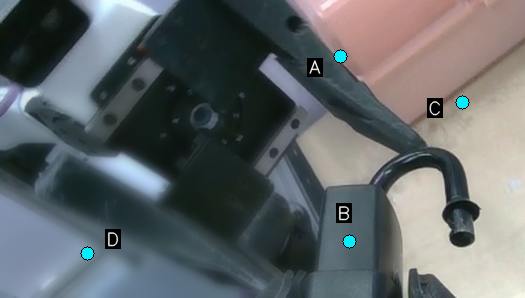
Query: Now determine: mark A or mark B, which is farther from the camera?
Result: mark A
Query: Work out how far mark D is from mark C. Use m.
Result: around 0.743 metres
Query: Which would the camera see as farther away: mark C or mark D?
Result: mark D
